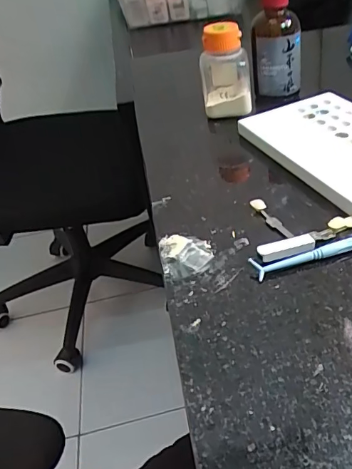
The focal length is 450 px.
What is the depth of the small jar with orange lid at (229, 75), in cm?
38.9
